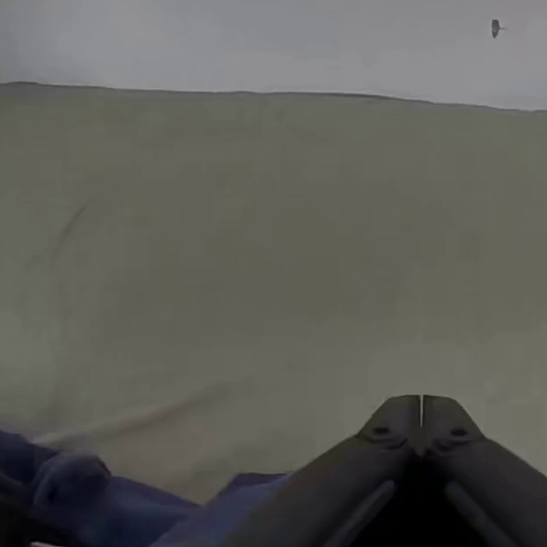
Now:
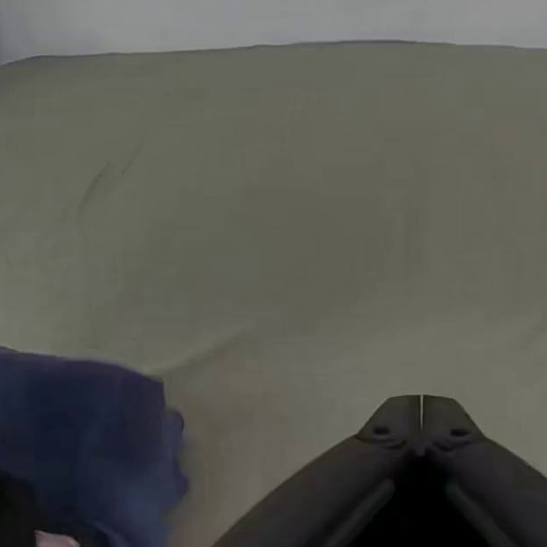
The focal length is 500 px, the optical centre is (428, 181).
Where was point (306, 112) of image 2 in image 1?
[283, 164]
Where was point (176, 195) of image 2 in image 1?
[153, 240]
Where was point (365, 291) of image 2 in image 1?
[336, 347]
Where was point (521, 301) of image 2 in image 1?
[485, 363]
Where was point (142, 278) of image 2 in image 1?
[117, 321]
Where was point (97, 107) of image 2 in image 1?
[77, 141]
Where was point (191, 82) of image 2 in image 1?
[171, 123]
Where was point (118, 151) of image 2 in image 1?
[97, 189]
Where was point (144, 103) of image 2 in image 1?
[124, 141]
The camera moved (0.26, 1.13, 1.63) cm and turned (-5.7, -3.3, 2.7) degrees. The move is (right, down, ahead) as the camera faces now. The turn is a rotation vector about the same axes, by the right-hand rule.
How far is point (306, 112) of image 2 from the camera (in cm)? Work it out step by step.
In image 1: (283, 164)
Lens distortion: small
With the camera's turn undone = (283, 164) rotated by (5.7, 3.3, -2.7) degrees = (311, 121)
Parallax in y = 121 − 112 = 9 px, too small to triangulate
Depth by eye ≈ 69.5 cm
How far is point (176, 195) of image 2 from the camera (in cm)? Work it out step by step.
In image 1: (153, 240)
Lens distortion: too large to triangulate
Depth by eye ≈ 48.1 cm
